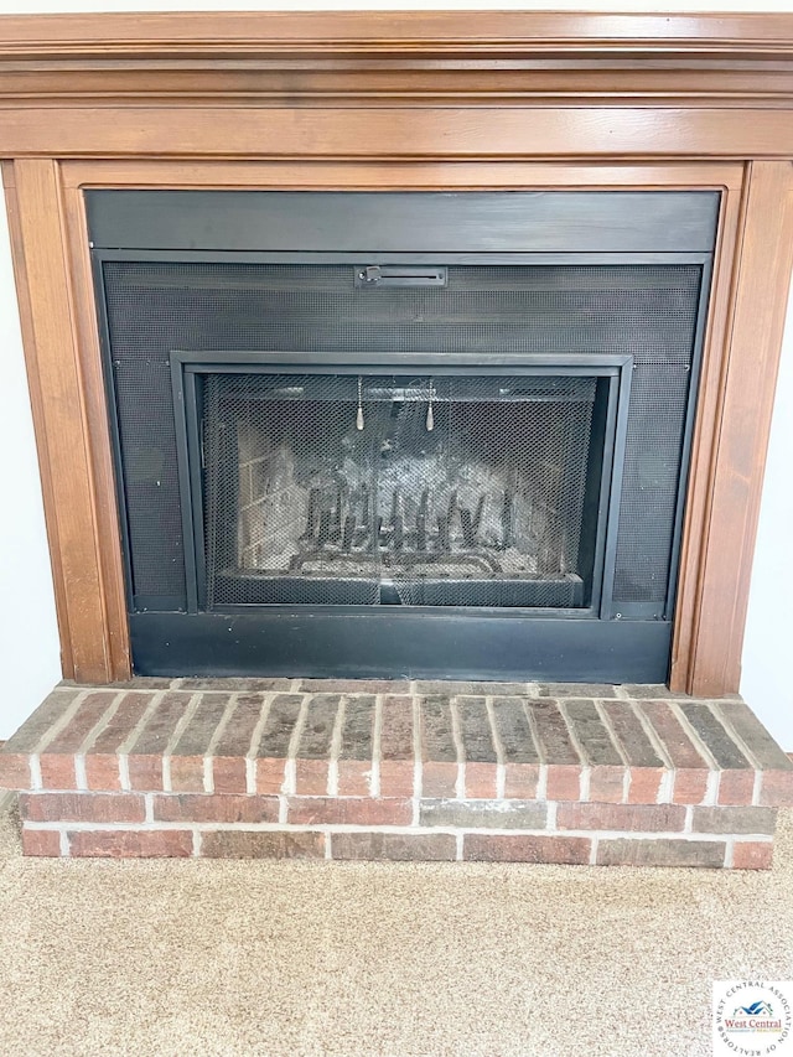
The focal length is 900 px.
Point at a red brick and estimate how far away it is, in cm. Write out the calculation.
Pixel: (622, 817)
Edge pixels: (556, 815), (684, 818)
Size in the image = √((684 − 556)² + (818 − 815)²) = 128 px
Real size ≈ 20.2 cm
Distance = focal length × real size ÷ size in the image = 900 × 20.2 ÷ 128 = 142.0 cm
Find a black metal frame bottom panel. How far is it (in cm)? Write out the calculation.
Pixel: (402, 647)
Edge pixels: (134, 643), (669, 651)
Size in the image = √((669 − 134)² + (651 − 643)²) = 535 px
Real size ≈ 95.3 cm
Distance = focal length × real size ÷ size in the image = 900 × 95.3 ÷ 535 = 160.3 cm
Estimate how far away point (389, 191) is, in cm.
140.2
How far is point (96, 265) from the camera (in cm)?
144.8
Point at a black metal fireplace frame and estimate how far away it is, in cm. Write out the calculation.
Pixel: (403, 244)
Edge pixels: (398, 195), (408, 675)
Size in the image = √((408 − 398)² + (675 − 195)²) = 480 px
Real size ≈ 76.9 cm
Distance = focal length × real size ÷ size in the image = 900 × 76.9 ÷ 480 = 144.2 cm
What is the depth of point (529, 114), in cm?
135.3
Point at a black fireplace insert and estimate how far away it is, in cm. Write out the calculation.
Pixel: (404, 429)
Edge pixels: (112, 424), (687, 434)
Size in the image = √((687 − 112)² + (434 − 424)²) = 575 px
Real size ≈ 98.4 cm
Distance = focal length × real size ÷ size in the image = 900 × 98.4 ÷ 575 = 154.0 cm
